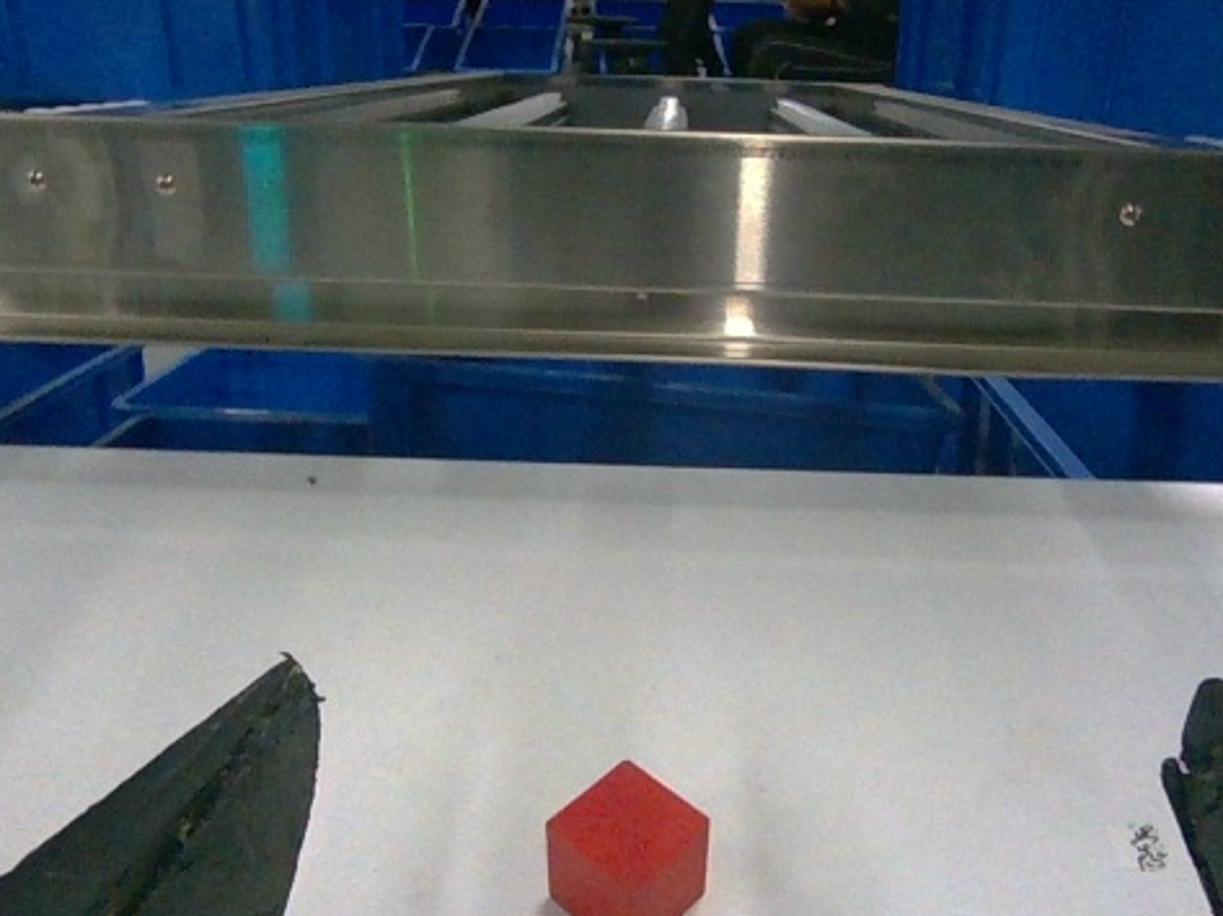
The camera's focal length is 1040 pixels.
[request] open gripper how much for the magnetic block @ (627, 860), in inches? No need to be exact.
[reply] 2 in
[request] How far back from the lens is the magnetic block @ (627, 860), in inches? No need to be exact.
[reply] 11 in
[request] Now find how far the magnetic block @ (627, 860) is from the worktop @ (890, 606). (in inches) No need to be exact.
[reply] 8 in
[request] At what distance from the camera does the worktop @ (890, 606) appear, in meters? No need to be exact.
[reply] 0.45 m
